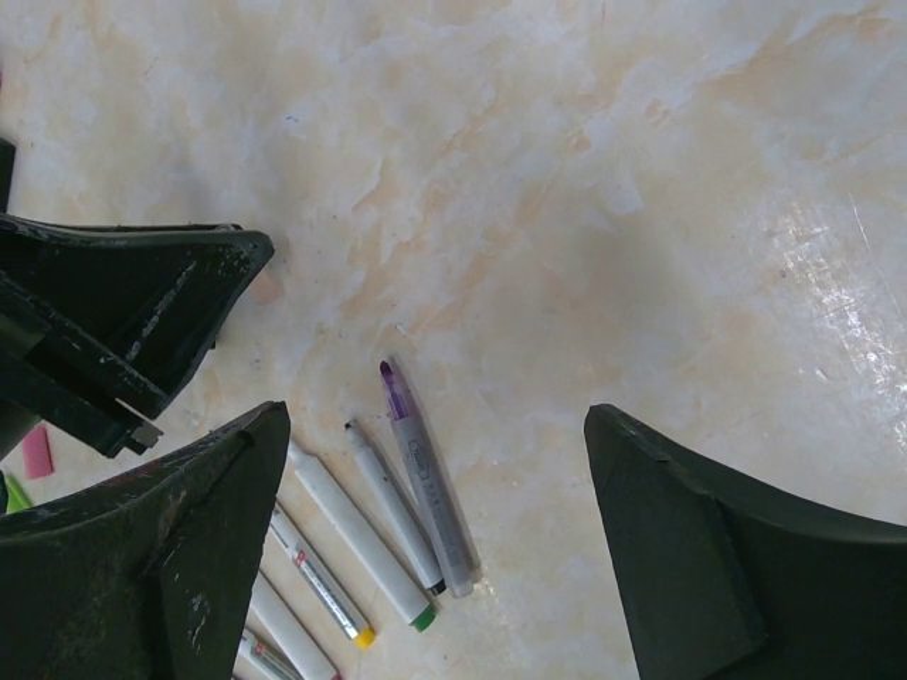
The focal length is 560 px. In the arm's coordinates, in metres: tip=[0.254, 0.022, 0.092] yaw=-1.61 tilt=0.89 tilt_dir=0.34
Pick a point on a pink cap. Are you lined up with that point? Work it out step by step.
Pink cap: pixel (36, 451)
Spot straight below the gripper: (526, 383)
Error right in the image ≈ -0.314 m
Error up in the image ≈ -0.061 m
Image right, in the arm's axes = (cos(yaw), sin(yaw)) = (cos(-1.61), sin(-1.61)) = (-0.039, -0.999)
Image up, in the arm's axes = (-sin(yaw), cos(yaw)) = (0.999, -0.039)
Move = error right × image right + error up × image up = -0.314 × (-0.039, -0.999) + (-0.061) × (0.999, -0.039) = (-0.049, 0.316) m
New position = tip + move = (0.254, 0.022) + (-0.049, 0.316) = (0.205, 0.338) m
Length of the move = √((-0.049)² + 0.316²) = 0.320 m
Lined up (within 0.02 m)? 0.320 ≥ 0.02, so no
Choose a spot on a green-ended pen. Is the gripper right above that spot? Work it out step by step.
Green-ended pen: pixel (362, 546)
Spot straight below the gripper: (526, 383)
Error right in the image ≈ -0.074 m
Error up in the image ≈ -0.079 m
Image right, in the arm's axes = (cos(yaw), sin(yaw)) = (cos(-1.61), sin(-1.61)) = (-0.039, -0.999)
Image up, in the arm's axes = (-sin(yaw), cos(yaw)) = (0.999, -0.039)
Move = error right × image right + error up × image up = -0.074 × (-0.039, -0.999) + (-0.079) × (0.999, -0.039) = (-0.076, 0.077) m
New position = tip + move = (0.254, 0.022) + (-0.076, 0.077) = (0.178, 0.099) m
Length of the move = √((-0.076)² + 0.077²) = 0.108 m
Lined up (within 0.02 m)? 0.108 ≥ 0.02, so no
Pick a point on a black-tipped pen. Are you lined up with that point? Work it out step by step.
Black-tipped pen: pixel (390, 503)
Spot straight below the gripper: (526, 383)
Error right in the image ≈ -0.061 m
Error up in the image ≈ -0.057 m
Image right, in the arm's axes = (cos(yaw), sin(yaw)) = (cos(-1.61), sin(-1.61)) = (-0.039, -0.999)
Image up, in the arm's axes = (-sin(yaw), cos(yaw)) = (0.999, -0.039)
Move = error right × image right + error up × image up = -0.061 × (-0.039, -0.999) + (-0.057) × (0.999, -0.039) = (-0.055, 0.063) m
New position = tip + move = (0.254, 0.022) + (-0.055, 0.063) = (0.199, 0.085) m
Length of the move = √((-0.055)² + 0.063²) = 0.084 m
Lined up (within 0.02 m)? 0.084 ≥ 0.02, so no
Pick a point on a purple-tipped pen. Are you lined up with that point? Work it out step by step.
Purple-tipped pen: pixel (424, 490)
Spot straight below the gripper: (526, 383)
Error right in the image ≈ -0.042 m
Error up in the image ≈ -0.049 m
Image right, in the arm's axes = (cos(yaw), sin(yaw)) = (cos(-1.61), sin(-1.61)) = (-0.039, -0.999)
Image up, in the arm's axes = (-sin(yaw), cos(yaw)) = (0.999, -0.039)
Move = error right × image right + error up × image up = -0.042 × (-0.039, -0.999) + (-0.049) × (0.999, -0.039) = (-0.047, 0.044) m
New position = tip + move = (0.254, 0.022) + (-0.047, 0.044) = (0.207, 0.066) m
Length of the move = √((-0.047)² + 0.044²) = 0.064 m
Lined up (within 0.02 m)? 0.064 ≥ 0.02, so no
